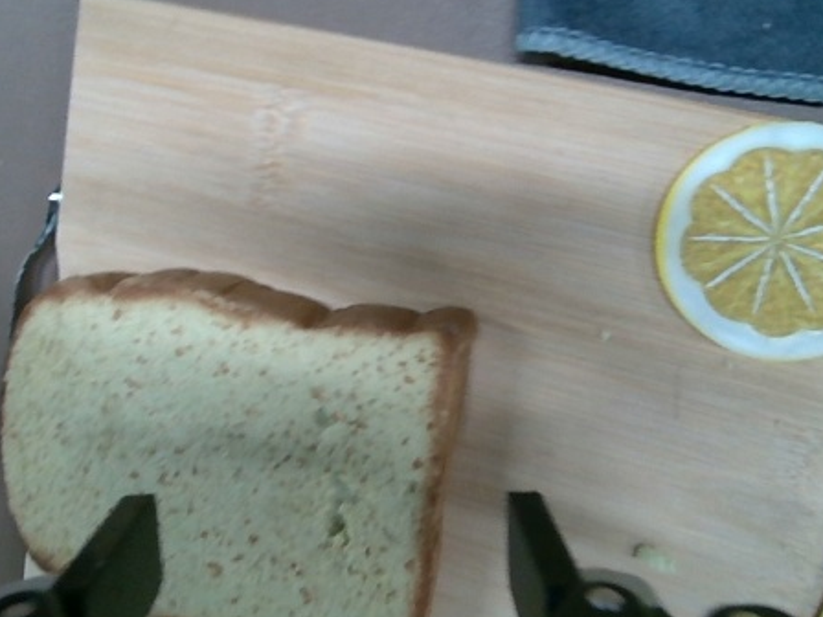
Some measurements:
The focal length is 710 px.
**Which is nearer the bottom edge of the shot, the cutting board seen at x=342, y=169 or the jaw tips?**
the jaw tips

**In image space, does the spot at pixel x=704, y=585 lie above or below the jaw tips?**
below

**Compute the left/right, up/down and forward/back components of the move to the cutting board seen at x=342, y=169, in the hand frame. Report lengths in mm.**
0 mm right / 79 mm up / 48 mm forward

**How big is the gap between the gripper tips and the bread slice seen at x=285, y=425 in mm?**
approx. 43 mm

